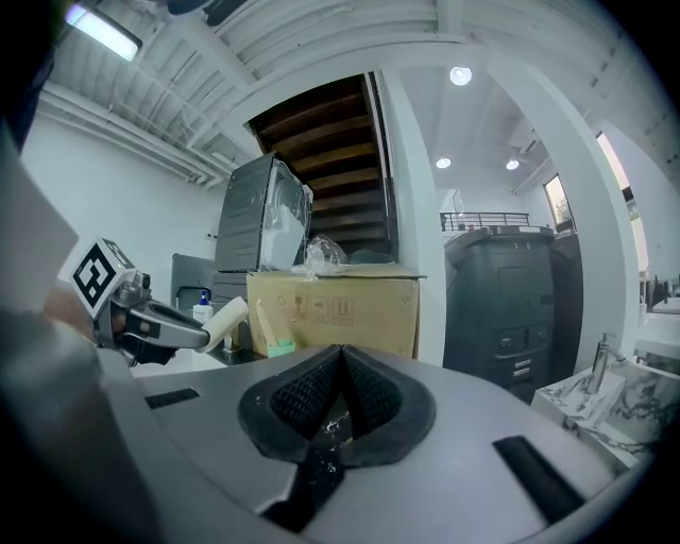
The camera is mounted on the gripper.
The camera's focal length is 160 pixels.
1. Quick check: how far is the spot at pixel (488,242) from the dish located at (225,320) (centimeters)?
88.6 centimeters.
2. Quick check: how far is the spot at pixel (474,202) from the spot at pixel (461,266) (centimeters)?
562.6 centimeters.
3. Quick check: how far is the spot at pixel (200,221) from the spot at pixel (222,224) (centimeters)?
172.5 centimeters.
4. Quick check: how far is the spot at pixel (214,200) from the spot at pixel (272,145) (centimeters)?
153.0 centimeters.
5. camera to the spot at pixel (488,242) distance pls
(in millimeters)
541 millimeters.
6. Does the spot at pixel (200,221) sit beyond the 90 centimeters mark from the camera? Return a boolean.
True
